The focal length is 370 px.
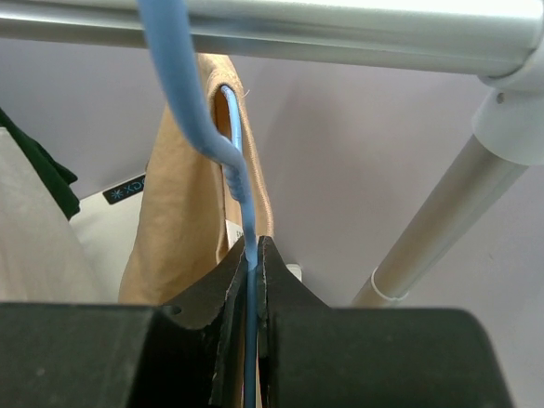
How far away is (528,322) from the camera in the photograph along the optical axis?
31.9 centimetres

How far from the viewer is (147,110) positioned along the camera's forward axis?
0.61m

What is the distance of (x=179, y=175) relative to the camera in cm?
18.8

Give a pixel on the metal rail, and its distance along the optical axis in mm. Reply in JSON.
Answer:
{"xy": [345, 18], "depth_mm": 76}

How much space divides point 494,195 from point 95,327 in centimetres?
13.5

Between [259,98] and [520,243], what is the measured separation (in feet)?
1.12

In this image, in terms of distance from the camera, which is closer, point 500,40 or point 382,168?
point 500,40

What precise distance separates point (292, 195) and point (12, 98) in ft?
1.27

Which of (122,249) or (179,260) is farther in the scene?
(122,249)

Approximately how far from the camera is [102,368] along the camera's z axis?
1.22 inches

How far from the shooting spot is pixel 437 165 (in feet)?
1.07

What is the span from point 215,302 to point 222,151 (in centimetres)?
3.3

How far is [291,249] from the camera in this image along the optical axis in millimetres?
586

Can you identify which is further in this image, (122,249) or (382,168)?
(122,249)

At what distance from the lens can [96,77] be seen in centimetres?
51.5

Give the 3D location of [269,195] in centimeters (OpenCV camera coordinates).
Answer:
(-0.4, -1.3, 57.1)

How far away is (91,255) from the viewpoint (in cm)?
57.8

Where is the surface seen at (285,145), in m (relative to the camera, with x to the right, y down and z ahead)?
(0.017, -0.079, 0.489)

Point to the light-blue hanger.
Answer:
[192,115]
